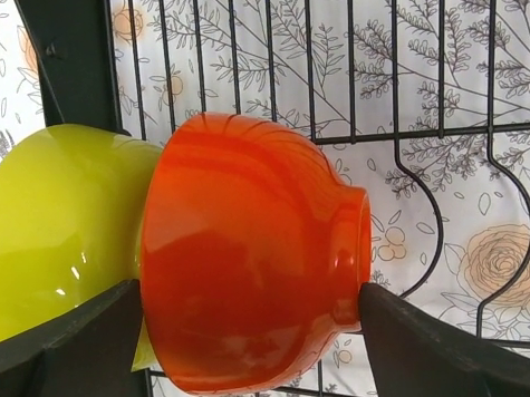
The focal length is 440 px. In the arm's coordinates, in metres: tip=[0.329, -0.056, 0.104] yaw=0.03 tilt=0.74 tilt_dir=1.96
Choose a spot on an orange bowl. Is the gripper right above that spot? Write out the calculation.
Orange bowl: at (256, 235)
Spot straight below the gripper: (249, 293)
Error right in the picture ~ 0.008 m
Error up in the picture ~ 0.023 m
Picture right, in the arm's axes = (cos(yaw), sin(yaw)) = (cos(0.03), sin(0.03)) = (1.000, 0.030)
Picture up, in the arm's axes = (-sin(yaw), cos(yaw)) = (-0.030, 1.000)
Move = error right * picture right + error up * picture up = 0.008 * (1.000, 0.030) + 0.023 * (-0.030, 1.000) = (0.007, 0.023) m
Target = tip + move = (0.329, -0.056) + (0.007, 0.023) = (0.336, -0.033) m
Length of the move = sqrt(0.007**2 + 0.023**2) = 0.024 m
Lined up (within 0.02 m)? 0.024 >= 0.02, so no
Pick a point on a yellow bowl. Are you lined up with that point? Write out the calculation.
Yellow bowl: at (59, 211)
Spot straight below the gripper: (249, 293)
Error right in the picture ~ -0.060 m
Error up in the picture ~ 0.028 m
Picture right, in the arm's axes = (cos(yaw), sin(yaw)) = (cos(0.03), sin(0.03)) = (1.000, 0.030)
Picture up, in the arm's axes = (-sin(yaw), cos(yaw)) = (-0.030, 1.000)
Move = error right * picture right + error up * picture up = -0.060 * (1.000, 0.030) + 0.028 * (-0.030, 1.000) = (-0.061, 0.026) m
Target = tip + move = (0.329, -0.056) + (-0.061, 0.026) = (0.268, -0.030) m
Length of the move = sqrt((-0.061)**2 + 0.026**2) = 0.066 m
Lined up (within 0.02 m)? 0.066 >= 0.02, so no
